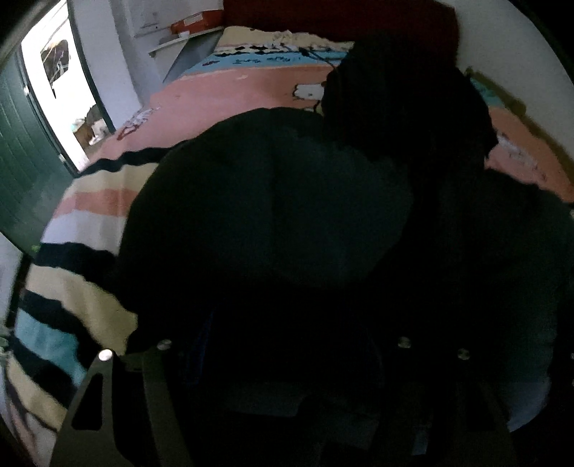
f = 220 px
how far away is the pink cartoon-print blanket at (230,90) from the camera in this shot
No need to be exact. Tell me briefly.
Answer:
Roughly 39 cm.
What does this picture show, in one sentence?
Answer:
A large, dark piece of fabric lies spread over multicoloured striped bedding, with dark gripper parts visible along the bottom edge.
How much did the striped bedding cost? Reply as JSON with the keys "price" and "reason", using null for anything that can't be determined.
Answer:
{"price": null, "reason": "The photo doesn't show what the bedding cost, so I can't tell."}
